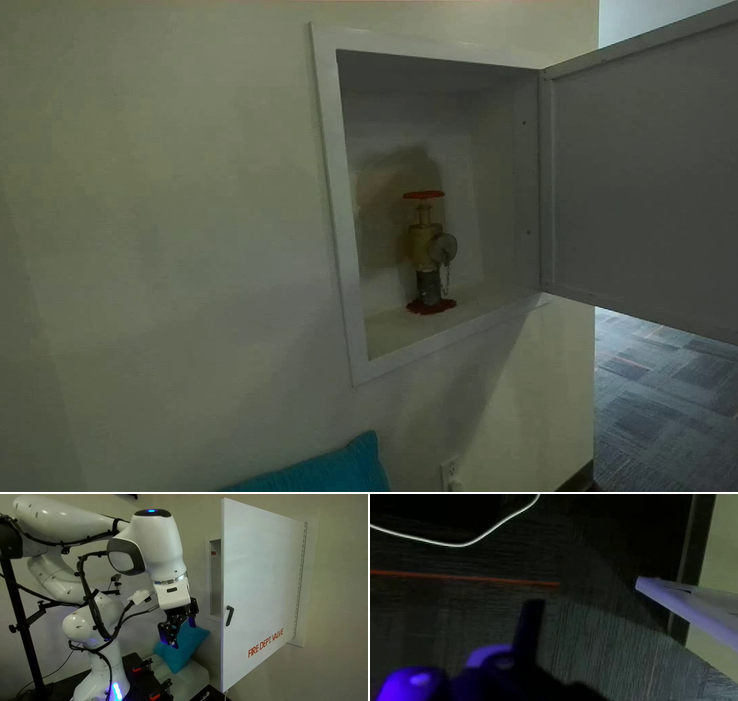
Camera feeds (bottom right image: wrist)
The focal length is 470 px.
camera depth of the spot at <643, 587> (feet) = 1.5
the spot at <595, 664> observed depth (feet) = 5.3
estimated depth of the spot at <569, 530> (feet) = 4.8
